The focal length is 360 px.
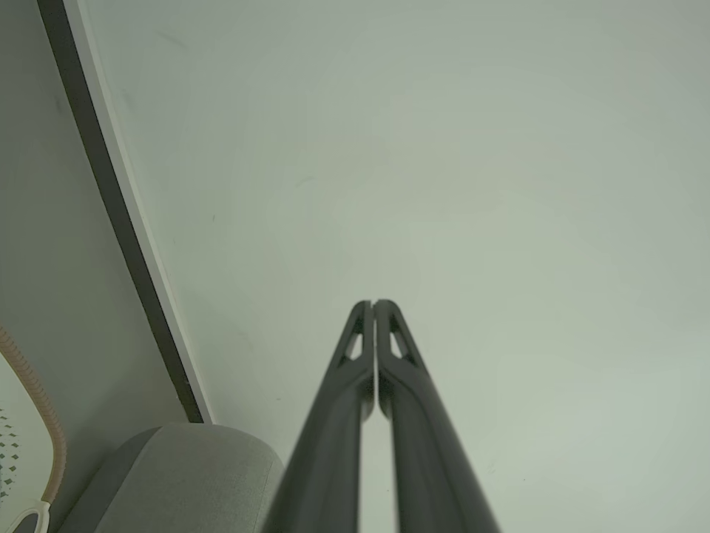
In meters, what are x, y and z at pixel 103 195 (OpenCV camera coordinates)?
(-0.456, -0.130, 0.663)

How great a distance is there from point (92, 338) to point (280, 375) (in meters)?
0.390

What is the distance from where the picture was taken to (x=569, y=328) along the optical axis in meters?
0.740

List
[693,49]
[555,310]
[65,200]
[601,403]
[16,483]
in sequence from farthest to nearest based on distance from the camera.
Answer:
[601,403] > [555,310] > [65,200] > [693,49] > [16,483]

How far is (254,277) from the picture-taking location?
0.735 meters

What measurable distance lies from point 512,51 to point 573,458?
1028mm

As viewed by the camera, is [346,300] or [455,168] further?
[346,300]

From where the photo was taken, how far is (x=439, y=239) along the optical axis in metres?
0.667

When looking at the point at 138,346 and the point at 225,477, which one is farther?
the point at 138,346

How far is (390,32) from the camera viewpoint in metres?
0.519

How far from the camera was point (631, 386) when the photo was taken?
2.644ft

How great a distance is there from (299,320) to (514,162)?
0.517 meters

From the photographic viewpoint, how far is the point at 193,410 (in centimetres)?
93.7

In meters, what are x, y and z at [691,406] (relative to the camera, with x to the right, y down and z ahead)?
(0.841, 0.349, 0.825)

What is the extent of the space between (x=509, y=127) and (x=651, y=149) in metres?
0.239

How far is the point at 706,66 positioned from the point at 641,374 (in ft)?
2.083

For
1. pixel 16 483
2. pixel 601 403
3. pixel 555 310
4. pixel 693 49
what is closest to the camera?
pixel 16 483

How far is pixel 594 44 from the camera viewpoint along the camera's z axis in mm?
502

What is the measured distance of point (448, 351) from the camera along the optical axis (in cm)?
79.4

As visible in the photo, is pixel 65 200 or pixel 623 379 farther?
pixel 623 379

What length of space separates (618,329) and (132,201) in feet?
3.280

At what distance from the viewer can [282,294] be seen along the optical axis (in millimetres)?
748

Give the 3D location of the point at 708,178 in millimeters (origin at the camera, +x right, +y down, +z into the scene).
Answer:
(596, -150, 571)
